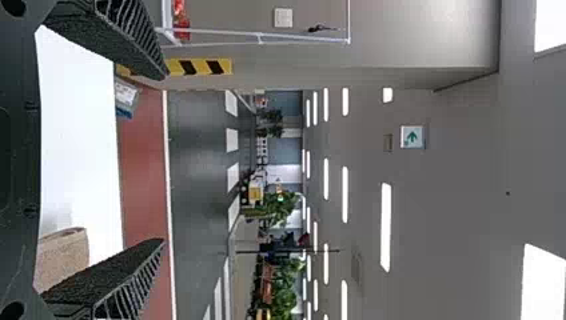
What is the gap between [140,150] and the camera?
2.366 metres

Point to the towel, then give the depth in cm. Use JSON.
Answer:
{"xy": [63, 256], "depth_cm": 34.3}

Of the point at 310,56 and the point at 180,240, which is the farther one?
the point at 180,240

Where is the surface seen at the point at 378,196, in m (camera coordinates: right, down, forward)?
(1.501, 0.598, 4.549)

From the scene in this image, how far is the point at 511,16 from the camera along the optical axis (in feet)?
6.329

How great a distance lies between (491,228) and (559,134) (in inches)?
33.28

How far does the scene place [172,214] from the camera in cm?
311.0

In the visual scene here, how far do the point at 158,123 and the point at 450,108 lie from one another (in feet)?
8.944

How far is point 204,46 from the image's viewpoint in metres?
1.969

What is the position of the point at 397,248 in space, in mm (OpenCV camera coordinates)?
(1524, 1204, 3849)

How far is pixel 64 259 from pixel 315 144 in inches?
420.25

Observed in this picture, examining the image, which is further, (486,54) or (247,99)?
(247,99)

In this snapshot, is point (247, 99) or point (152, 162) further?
point (247, 99)

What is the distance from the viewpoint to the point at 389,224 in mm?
4107

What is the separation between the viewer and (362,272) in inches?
210.86

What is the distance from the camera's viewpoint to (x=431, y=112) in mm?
2961

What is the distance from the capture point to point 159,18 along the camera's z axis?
1943 millimetres

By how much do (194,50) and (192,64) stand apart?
9.8 cm
